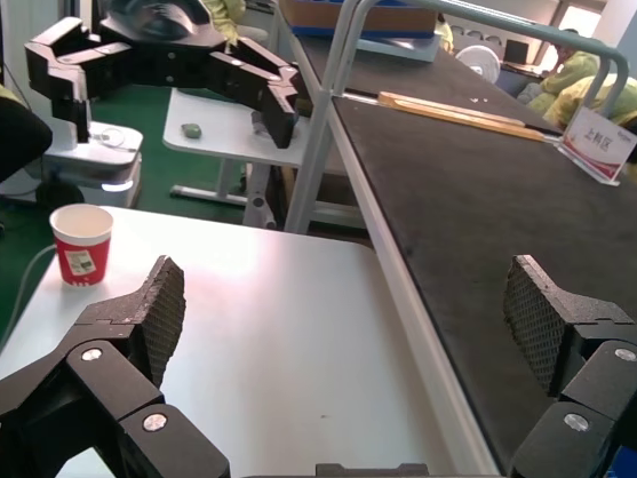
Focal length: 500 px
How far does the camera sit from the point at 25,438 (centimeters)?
8.8 cm

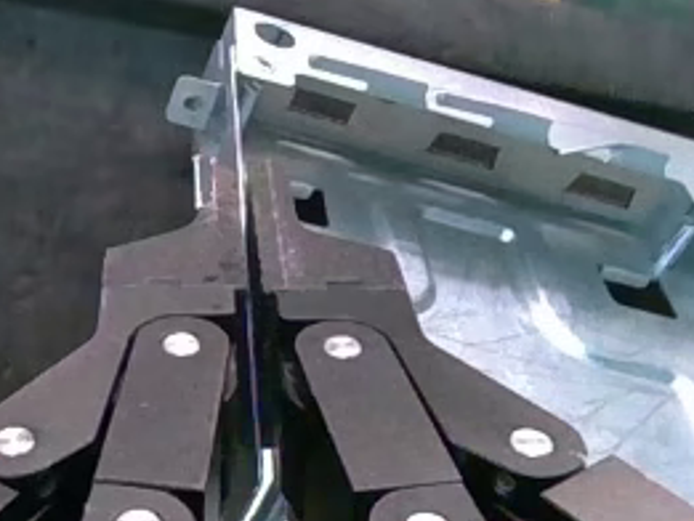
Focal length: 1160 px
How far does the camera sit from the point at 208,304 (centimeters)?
12.7 cm

